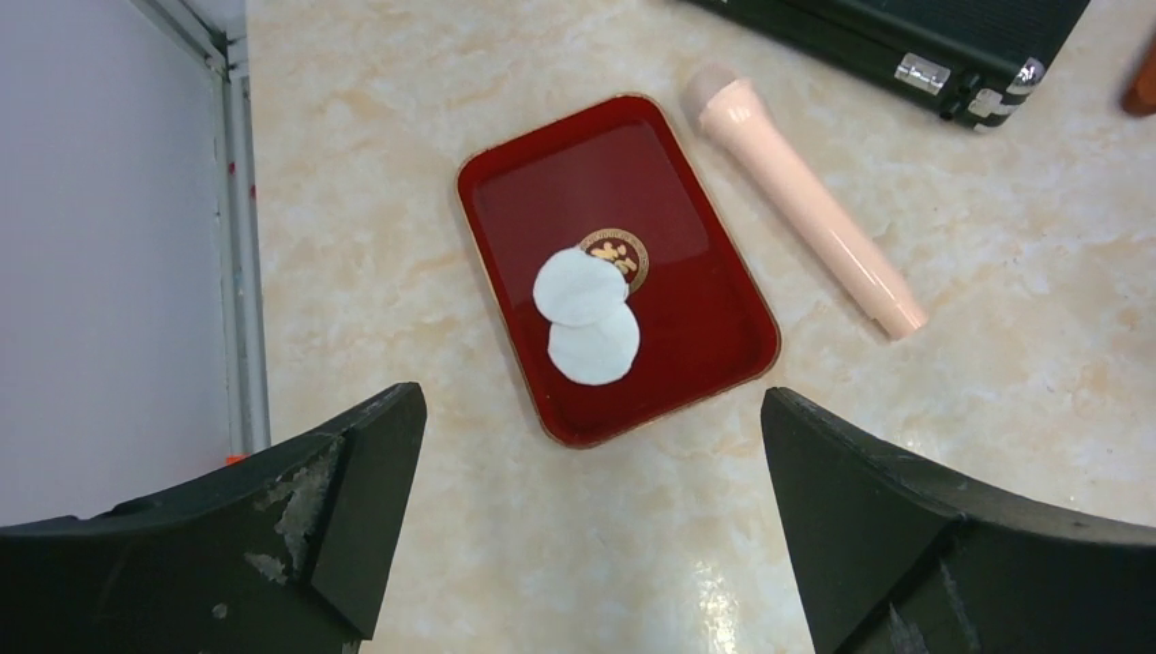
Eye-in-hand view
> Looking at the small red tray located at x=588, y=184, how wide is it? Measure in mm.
Maybe 168 millimetres.
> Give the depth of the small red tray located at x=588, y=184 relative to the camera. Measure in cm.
The small red tray located at x=588, y=184 sits about 45.0 centimetres away.
